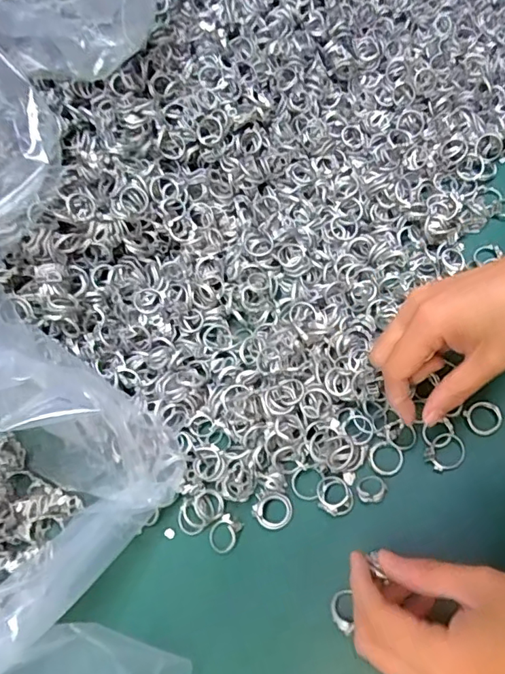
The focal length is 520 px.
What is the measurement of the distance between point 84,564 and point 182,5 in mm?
464

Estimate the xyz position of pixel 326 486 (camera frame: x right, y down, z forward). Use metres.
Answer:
(0.050, 0.097, 0.334)

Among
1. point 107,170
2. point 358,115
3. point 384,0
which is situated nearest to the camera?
point 107,170

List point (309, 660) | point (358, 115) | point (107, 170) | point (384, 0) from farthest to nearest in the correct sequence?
point (384, 0), point (358, 115), point (107, 170), point (309, 660)

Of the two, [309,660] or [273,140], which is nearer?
[309,660]

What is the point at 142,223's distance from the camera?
1.353ft

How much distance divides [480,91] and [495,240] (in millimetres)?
144

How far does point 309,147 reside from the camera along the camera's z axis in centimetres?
44.7

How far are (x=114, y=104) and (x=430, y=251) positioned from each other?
267 mm

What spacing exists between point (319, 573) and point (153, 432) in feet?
0.475

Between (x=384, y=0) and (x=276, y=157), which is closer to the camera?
(x=276, y=157)

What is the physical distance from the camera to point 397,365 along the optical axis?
11.45 inches

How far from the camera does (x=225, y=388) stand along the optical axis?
0.368 meters

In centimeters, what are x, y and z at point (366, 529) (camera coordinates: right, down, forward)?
(7.5, 12.4, 32.7)

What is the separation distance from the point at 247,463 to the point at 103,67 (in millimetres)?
305

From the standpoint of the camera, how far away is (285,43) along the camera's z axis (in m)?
0.455

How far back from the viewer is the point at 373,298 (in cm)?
37.6

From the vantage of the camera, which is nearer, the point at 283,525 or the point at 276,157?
the point at 283,525

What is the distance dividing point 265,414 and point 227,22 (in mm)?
347

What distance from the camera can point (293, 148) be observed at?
0.447 m

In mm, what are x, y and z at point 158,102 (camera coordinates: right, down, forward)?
(-72, -188, 438)

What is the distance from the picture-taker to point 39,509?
366 millimetres

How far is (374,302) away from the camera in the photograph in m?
0.377
